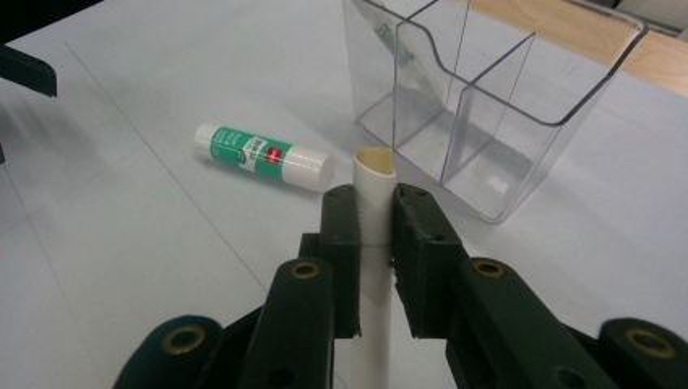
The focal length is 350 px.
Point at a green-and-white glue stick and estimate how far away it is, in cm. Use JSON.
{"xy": [292, 164], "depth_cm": 21.9}
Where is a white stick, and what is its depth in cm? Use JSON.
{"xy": [374, 166], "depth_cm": 10.1}
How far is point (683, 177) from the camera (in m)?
0.215
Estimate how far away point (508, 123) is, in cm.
15.1
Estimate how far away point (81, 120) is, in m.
0.295
